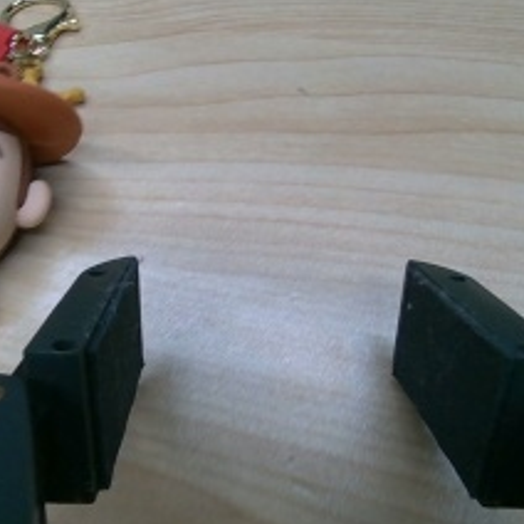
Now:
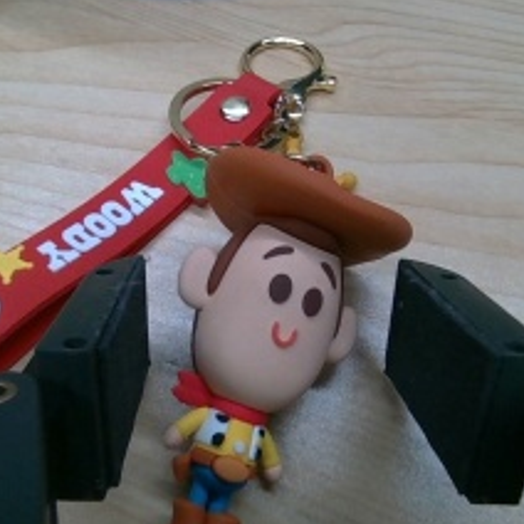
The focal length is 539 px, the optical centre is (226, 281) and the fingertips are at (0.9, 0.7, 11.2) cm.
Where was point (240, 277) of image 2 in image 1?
out of view
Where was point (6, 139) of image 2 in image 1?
out of view
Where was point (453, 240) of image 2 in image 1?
[166, 127]
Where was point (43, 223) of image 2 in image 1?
out of view
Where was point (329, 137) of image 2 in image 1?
[71, 66]
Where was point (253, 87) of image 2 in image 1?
out of view
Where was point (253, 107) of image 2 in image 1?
out of view
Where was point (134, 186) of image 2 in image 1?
out of view
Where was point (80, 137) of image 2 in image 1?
out of view
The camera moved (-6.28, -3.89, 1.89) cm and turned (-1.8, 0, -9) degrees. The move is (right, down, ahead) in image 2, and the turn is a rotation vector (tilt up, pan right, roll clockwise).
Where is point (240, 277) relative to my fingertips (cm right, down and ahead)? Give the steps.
In image 1: out of view, so can't triangulate
Depth by eye ~ 9.3 cm
Right of the camera = (x - centre x) * depth / focal length = (240 - 226) * 9.3 / 539 = 0.2 cm
Down from the camera = (y - centre y) * depth / focal length = (277 - 281) * 9.3 / 539 = -0.1 cm
Offset = (right, down, depth) - fingertips = (0.2, -0.1, 9.3) - (0.9, 0.7, 11.2) = (-0.7, -0.8, -1.9) cm
Would closing now pinch that exact spot? maybe
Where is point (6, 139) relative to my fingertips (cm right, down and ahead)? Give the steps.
In image 1: out of view, so can't triangulate
Depth by eye ~ 13.8 cm
Right of the camera = (x - centre x) * depth / focal length = (6 - 226) * 13.8 / 539 = -5.6 cm
Down from the camera = (y - centre y) * depth / focal length = (139 - 281) * 13.8 / 539 = -3.6 cm
Offset = (right, down, depth) - fingertips = (-5.6, -3.6, 13.8) - (0.9, 0.7, 11.2) = (-6.5, -4.3, 2.6) cm
Would closing now pinch that exact spot? no
